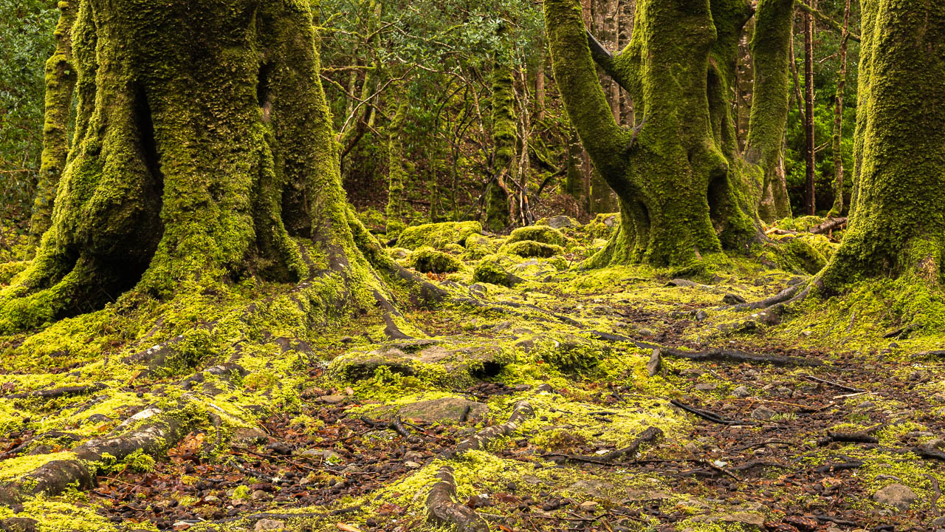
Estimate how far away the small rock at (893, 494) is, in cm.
312.9
